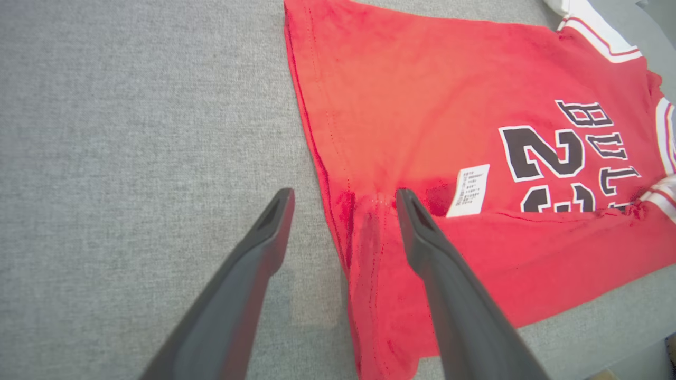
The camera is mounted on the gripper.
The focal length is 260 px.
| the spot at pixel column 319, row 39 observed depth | 18cm. |
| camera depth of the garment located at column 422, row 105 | 18cm. |
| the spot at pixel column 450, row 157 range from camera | 18cm. |
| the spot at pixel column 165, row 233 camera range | 13cm. |
